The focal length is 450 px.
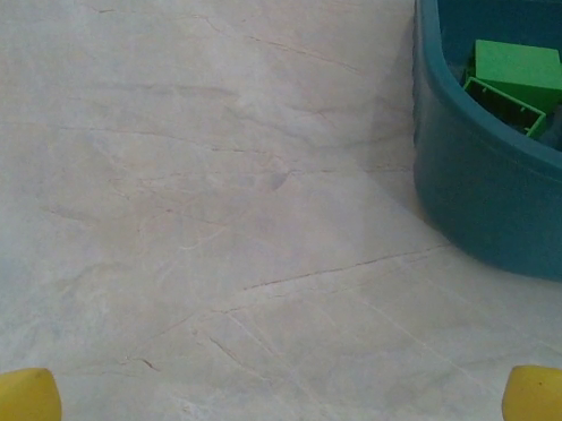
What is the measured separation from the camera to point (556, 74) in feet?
0.656

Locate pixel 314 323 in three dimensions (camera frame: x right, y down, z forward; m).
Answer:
(0.011, 0.038, 0.149)

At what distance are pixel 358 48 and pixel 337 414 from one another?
19.3cm

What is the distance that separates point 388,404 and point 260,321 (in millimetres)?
48

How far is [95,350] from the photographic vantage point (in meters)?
0.144

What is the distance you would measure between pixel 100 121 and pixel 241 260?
106mm

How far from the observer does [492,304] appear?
15.3cm

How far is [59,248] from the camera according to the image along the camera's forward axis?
0.169 m

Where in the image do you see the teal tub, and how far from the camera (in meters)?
(511,211), 0.127 meters

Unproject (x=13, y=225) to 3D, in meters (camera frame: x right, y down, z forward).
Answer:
(-0.107, 0.006, 0.175)

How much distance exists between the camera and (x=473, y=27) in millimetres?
256

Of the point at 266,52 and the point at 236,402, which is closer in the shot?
the point at 236,402

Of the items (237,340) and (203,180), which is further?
(203,180)

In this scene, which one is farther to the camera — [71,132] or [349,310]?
[71,132]

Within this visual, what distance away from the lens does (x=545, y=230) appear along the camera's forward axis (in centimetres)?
12.6

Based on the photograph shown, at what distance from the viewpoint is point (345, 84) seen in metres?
0.228

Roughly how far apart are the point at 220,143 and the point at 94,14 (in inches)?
5.67

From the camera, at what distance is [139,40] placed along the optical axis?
0.838 feet
